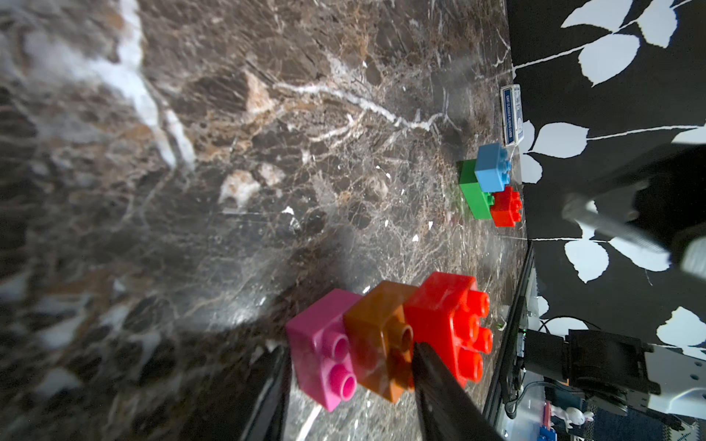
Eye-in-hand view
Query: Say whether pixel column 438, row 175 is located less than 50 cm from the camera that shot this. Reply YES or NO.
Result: YES
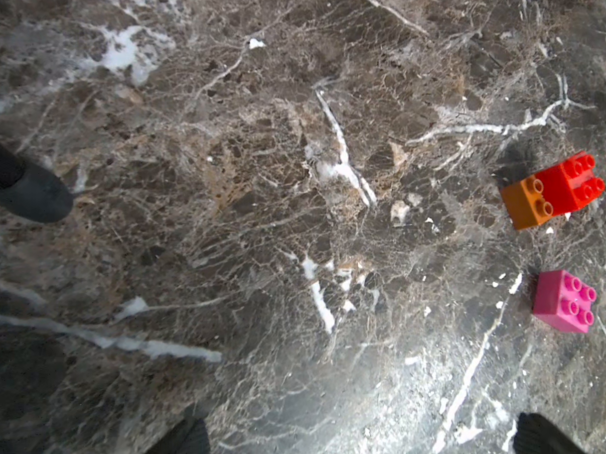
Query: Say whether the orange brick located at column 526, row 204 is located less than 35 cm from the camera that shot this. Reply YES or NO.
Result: YES
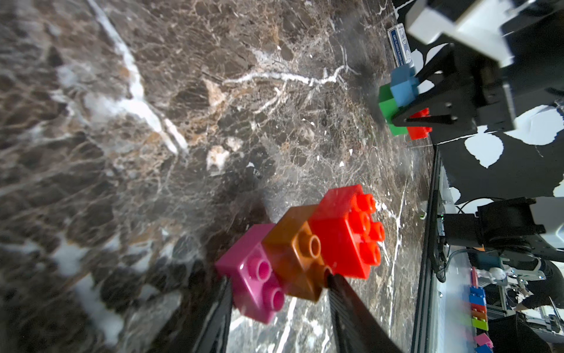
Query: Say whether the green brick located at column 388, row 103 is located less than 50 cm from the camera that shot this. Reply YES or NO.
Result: YES
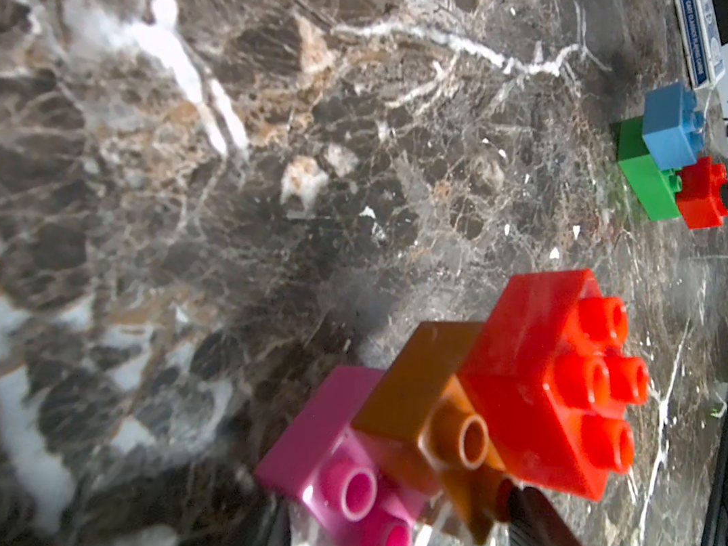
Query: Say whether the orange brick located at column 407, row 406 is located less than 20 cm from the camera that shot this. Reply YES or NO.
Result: YES
